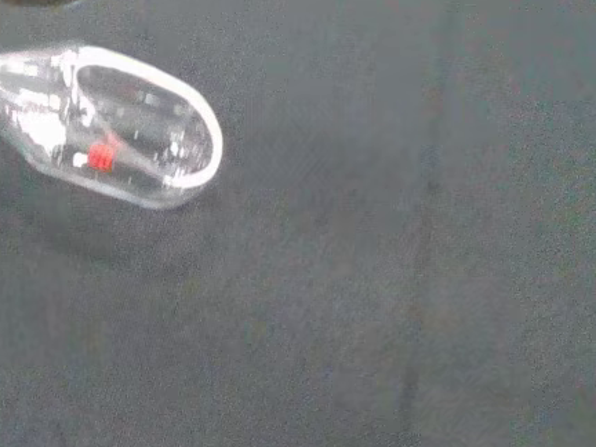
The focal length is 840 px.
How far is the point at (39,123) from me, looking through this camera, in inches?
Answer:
9.3 in
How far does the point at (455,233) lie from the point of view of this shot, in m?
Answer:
0.279 m
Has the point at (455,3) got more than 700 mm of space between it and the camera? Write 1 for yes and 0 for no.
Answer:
0
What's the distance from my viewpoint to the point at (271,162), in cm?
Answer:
26.9 cm
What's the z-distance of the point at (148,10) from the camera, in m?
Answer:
0.285 m
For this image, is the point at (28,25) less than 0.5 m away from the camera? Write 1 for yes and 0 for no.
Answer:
1
